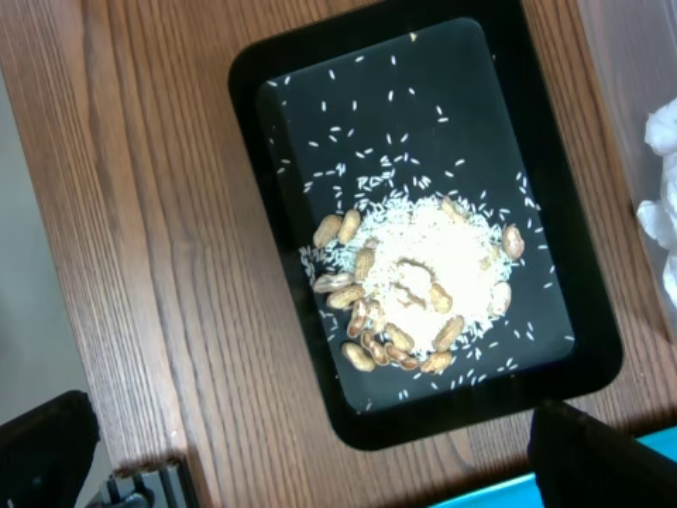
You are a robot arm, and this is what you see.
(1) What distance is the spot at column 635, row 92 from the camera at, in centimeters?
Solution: Around 29.1 centimeters.
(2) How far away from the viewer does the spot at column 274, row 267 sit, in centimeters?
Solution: That's 33.0 centimeters.
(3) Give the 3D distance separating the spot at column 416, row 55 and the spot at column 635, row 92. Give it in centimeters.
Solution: About 13.8 centimeters.
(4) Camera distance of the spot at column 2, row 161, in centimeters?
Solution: It's 111.1 centimeters away.
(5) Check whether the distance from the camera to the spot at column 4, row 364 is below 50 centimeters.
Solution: no
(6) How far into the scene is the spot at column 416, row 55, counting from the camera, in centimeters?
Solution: I'd estimate 32.3 centimeters.
